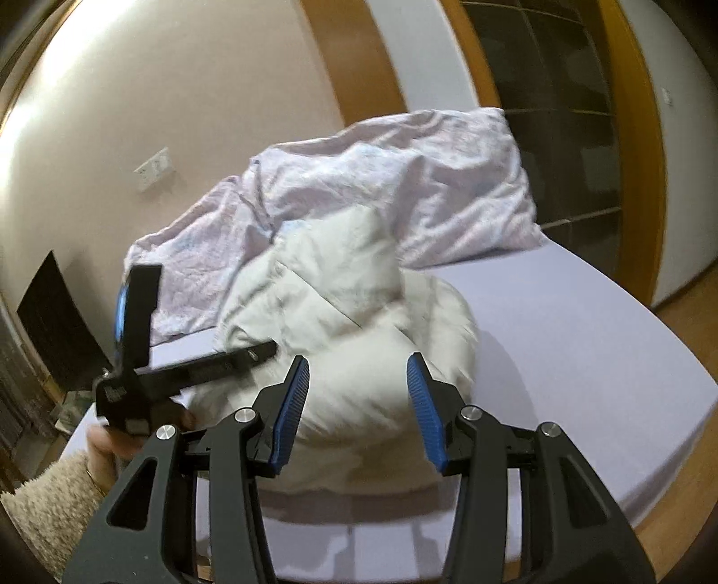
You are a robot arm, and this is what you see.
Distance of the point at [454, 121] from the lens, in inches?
19.9 inches.

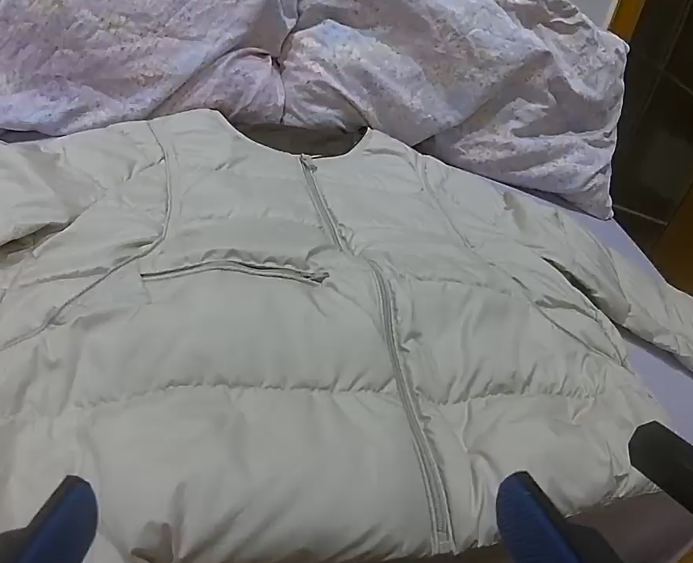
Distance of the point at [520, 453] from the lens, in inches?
10.6 inches.

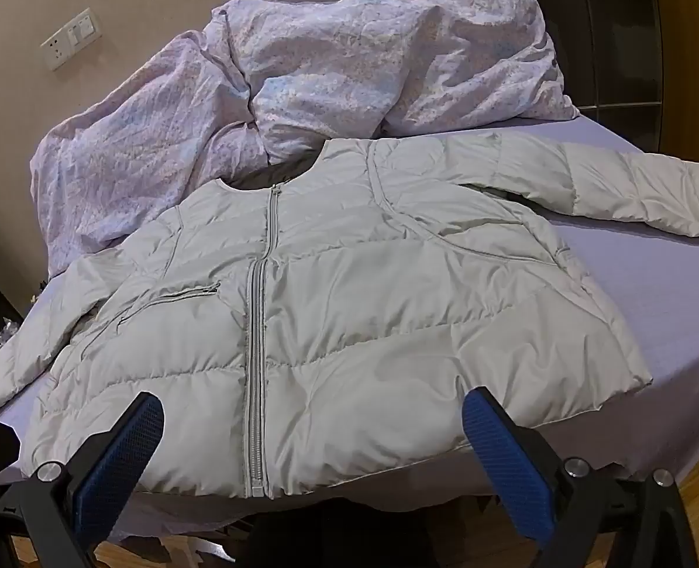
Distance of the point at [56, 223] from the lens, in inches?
23.5 inches.

